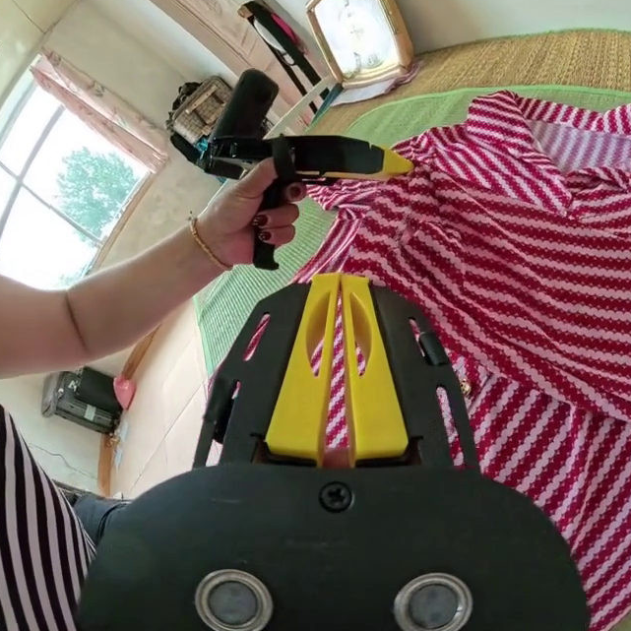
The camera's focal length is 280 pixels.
Q: Is the point at (407, 105) farther from the camera than the point at (439, 373), or is it the other way around?
A: The point at (407, 105)
Q: Is the point at (201, 140) farther from the camera than the point at (528, 318), or is it the other way around?
A: The point at (201, 140)
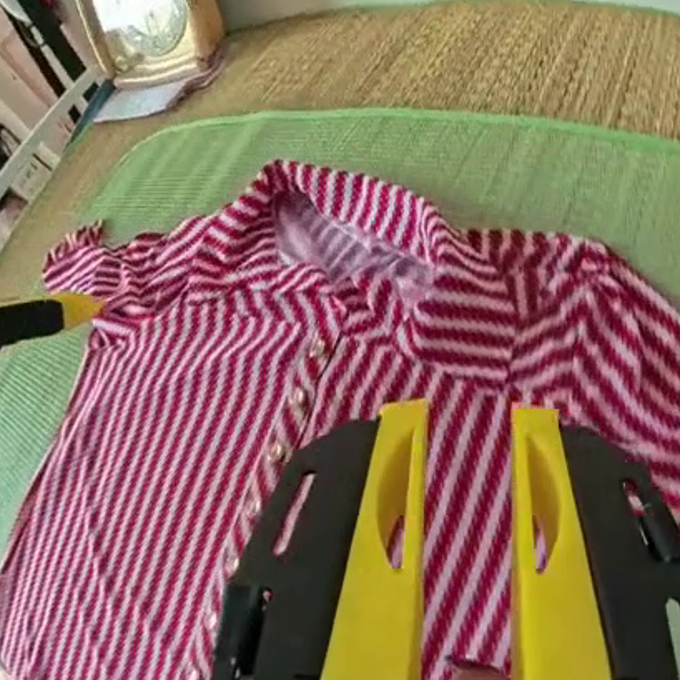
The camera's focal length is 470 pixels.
Q: Is the point at (162, 424) farther from the camera than the point at (75, 260), or is it the other way around?
A: The point at (75, 260)
Q: Is the point at (449, 192) farther from the camera than the point at (614, 413), or is it the other way around?
A: The point at (449, 192)
